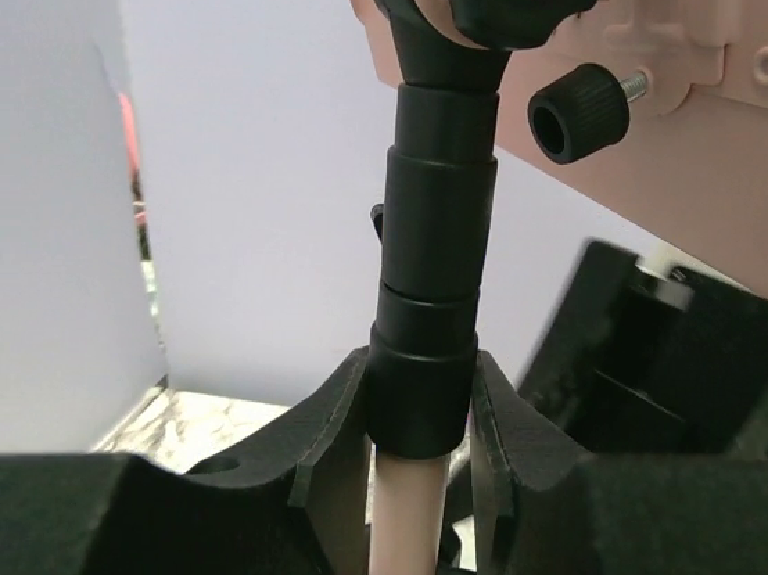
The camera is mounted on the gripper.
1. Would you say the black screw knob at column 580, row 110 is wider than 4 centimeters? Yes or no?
no
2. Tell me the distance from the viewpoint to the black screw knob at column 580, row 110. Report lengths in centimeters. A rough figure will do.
12 centimeters
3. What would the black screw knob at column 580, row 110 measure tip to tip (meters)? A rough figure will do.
0.03 meters
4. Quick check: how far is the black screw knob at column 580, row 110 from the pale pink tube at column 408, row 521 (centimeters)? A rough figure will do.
11 centimeters
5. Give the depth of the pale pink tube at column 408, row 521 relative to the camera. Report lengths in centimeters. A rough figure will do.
14 centimeters
